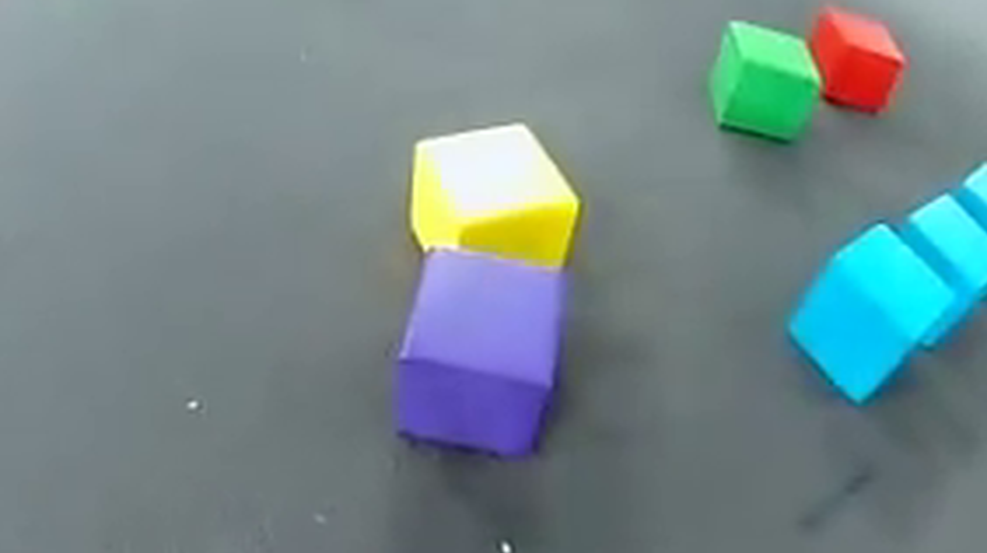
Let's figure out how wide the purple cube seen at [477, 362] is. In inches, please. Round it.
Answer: Roughly 1 in.
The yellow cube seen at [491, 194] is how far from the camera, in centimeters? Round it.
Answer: Roughly 16 cm.
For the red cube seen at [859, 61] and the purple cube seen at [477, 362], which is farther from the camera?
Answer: The red cube.
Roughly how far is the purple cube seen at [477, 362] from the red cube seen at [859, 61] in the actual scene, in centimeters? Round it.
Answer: Roughly 23 cm.
